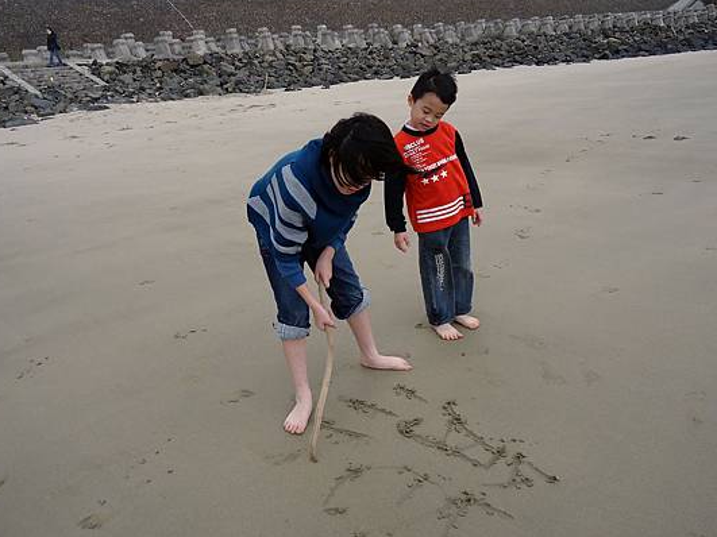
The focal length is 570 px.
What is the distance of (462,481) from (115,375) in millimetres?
1473

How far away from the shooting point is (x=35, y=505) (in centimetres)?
169

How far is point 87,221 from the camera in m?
4.24

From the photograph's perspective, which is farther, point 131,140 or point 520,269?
point 131,140

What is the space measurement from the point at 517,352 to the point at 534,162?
10.2 feet

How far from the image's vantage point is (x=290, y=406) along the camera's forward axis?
2.09 metres

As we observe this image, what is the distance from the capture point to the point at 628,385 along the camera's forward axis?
6.64 feet

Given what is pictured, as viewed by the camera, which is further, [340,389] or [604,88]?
[604,88]

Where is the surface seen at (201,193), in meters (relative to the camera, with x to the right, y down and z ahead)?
(-1.30, -0.62, 4.77)

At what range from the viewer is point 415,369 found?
225 cm

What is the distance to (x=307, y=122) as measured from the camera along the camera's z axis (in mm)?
7742

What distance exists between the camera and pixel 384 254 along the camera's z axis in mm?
3383

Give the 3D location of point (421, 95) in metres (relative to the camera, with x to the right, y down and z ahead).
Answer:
(0.23, -0.64, 2.10)

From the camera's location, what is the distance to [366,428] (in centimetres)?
193

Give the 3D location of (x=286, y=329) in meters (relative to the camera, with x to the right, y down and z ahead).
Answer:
(-0.25, 0.21, 1.99)

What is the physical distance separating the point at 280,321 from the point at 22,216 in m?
3.42

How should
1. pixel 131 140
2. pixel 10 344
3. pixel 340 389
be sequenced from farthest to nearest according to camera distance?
pixel 131 140 → pixel 10 344 → pixel 340 389

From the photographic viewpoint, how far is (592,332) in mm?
2375

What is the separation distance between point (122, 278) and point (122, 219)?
1.16m

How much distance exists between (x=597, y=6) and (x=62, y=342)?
4544cm

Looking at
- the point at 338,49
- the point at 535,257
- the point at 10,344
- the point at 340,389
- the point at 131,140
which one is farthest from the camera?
the point at 338,49

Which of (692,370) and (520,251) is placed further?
(520,251)

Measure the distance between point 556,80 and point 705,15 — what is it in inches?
1222
